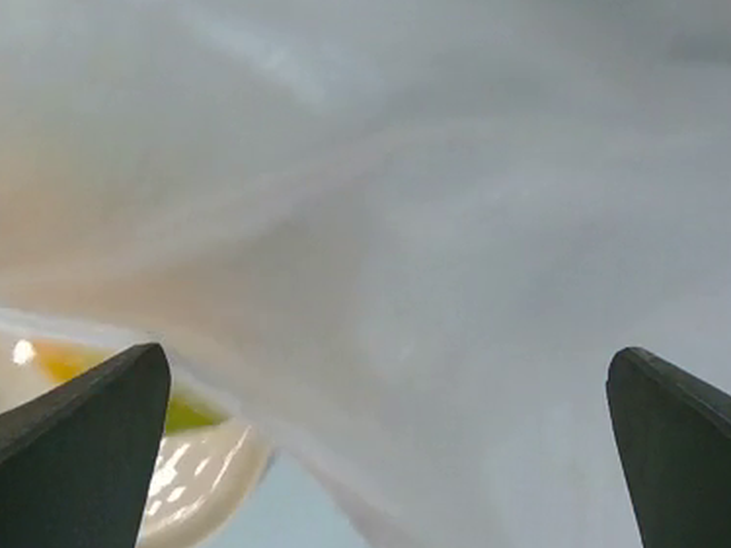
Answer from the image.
1. Would the gripper have to move left or right to meet the round beige plate at (209, 469)?
left
2. Along the tool's pointing axis, how far past the tip is the round beige plate at (209, 469) (mm)? Just the number.
39
